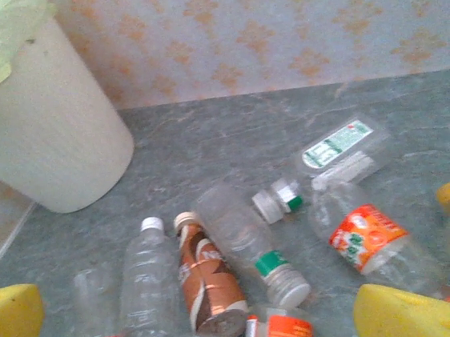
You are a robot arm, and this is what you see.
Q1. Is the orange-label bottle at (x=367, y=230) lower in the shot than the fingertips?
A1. no

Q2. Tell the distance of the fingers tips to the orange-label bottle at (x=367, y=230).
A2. 24.5 centimetres

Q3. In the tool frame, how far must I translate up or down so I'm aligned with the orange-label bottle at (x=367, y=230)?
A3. down 9.1 centimetres

